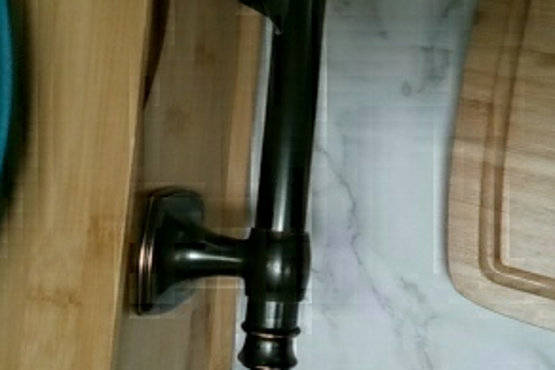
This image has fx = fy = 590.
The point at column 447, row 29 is 0.0 cm above the counter.
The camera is 31.5 cm above the counter.
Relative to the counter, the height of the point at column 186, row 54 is 8.8 cm.
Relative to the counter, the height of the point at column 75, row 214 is 13.2 cm.
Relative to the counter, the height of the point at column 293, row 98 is 9.0 cm.
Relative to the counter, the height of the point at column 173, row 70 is 9.7 cm.
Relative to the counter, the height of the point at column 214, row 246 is 9.3 cm.
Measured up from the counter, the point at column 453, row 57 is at 0.0 cm.
